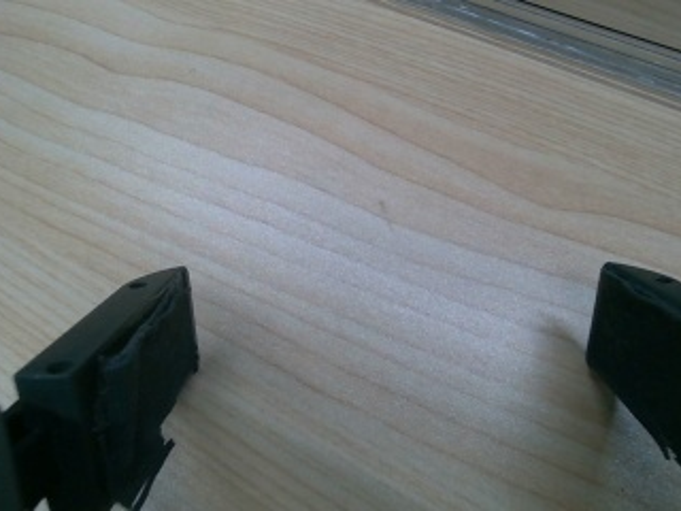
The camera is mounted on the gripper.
[INFO] pixel (656, 243) range from camera: 4 inches.
[INFO] pixel (537, 237) depth from viewpoint: 4 inches.
[INFO] distant one of pixel (605, 94), pixel (69, 405): Pixel (605, 94).
[INFO] sensor-to-pixel (439, 167) distance: 5 inches.
[INFO] lens-to-pixel (588, 252) distance: 4 inches.
